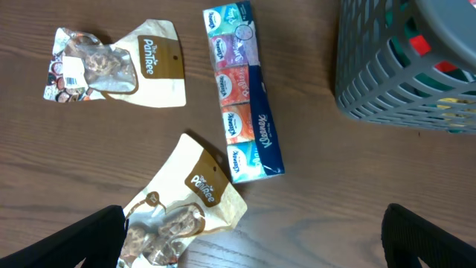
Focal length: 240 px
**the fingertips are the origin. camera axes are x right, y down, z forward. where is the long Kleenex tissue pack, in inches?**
(0.8, -0.5, 9.0)

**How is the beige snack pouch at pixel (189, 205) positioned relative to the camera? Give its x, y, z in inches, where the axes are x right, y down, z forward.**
(-2.8, 4.0, 13.6)

